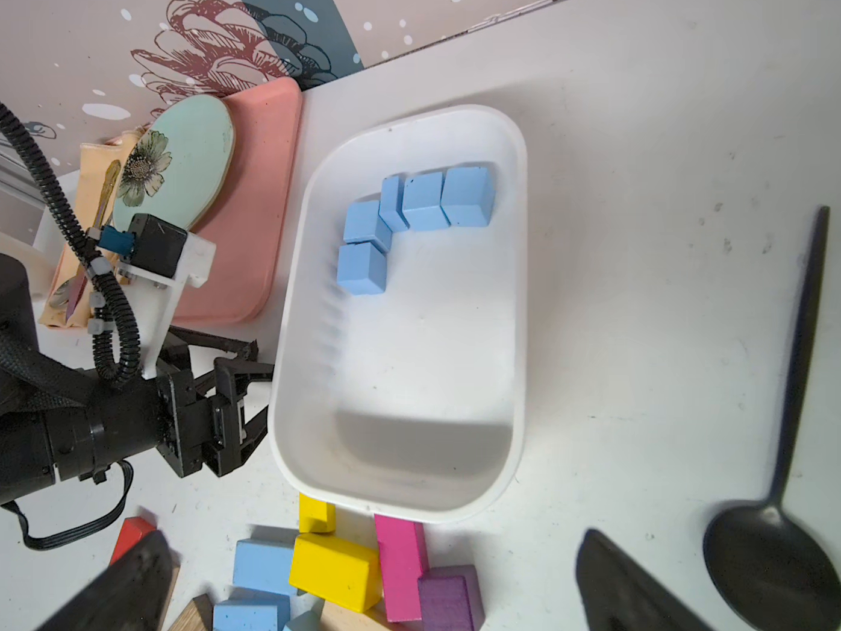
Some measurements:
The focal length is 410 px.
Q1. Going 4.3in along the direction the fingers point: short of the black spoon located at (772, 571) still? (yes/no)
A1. No

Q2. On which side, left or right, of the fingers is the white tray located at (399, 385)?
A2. right

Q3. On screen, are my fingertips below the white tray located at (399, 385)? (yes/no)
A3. Yes

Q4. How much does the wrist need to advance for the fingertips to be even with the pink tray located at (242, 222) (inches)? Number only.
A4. 14.5

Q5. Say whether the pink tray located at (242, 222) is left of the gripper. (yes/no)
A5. Yes

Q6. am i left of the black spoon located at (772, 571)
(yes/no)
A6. Yes

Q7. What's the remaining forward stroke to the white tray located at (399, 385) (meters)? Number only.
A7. 0.191

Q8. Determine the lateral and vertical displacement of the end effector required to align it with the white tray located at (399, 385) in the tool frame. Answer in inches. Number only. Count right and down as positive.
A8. (0.7, 3.6)

